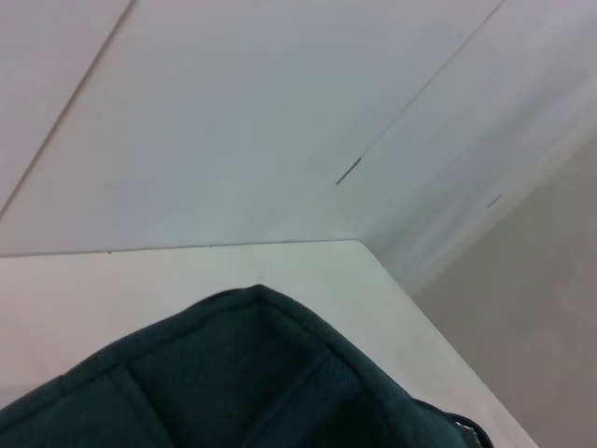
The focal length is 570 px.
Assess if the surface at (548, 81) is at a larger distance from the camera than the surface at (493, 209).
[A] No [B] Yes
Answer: [A] No
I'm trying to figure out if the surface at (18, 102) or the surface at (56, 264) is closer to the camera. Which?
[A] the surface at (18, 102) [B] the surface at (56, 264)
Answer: [A] the surface at (18, 102)
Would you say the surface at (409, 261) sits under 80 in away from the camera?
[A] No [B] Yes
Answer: [B] Yes
